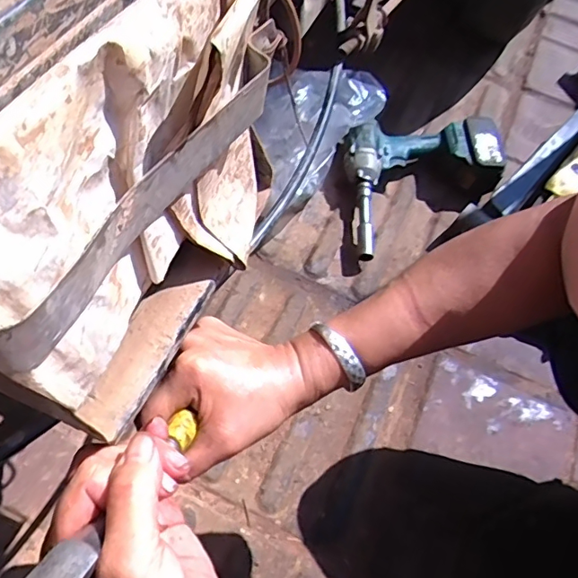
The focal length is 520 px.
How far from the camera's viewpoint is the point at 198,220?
0.28 m

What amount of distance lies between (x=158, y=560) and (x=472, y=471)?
0.51 meters

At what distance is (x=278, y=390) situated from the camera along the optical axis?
31.9cm

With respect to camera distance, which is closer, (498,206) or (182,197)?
(182,197)

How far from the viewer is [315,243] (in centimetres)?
77.4

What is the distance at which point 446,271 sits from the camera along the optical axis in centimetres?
33.0

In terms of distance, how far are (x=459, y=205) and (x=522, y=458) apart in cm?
39.3

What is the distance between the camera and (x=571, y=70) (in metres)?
1.16

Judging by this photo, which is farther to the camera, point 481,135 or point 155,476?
point 481,135

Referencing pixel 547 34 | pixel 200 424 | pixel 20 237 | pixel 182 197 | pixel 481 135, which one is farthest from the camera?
pixel 547 34

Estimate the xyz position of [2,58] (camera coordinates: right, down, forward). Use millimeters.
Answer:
(-85, -68, 153)

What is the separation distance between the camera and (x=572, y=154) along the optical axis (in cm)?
85.8

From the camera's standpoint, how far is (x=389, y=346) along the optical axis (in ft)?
1.08

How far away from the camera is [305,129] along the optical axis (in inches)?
23.57

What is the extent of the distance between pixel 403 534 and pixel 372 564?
0.163ft

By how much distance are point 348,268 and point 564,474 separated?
0.38 meters

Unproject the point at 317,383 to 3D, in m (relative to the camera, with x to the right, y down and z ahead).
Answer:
(0.018, 0.060, 0.328)

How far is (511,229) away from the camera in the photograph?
1.057ft

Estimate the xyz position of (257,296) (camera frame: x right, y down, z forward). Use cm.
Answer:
(-4.4, 1.1, 71.5)

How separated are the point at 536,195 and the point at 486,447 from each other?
41.9 centimetres

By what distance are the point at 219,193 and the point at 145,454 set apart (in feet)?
0.48

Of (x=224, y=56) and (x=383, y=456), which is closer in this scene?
(x=224, y=56)

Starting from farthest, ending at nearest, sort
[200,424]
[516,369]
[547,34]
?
[547,34] → [516,369] → [200,424]
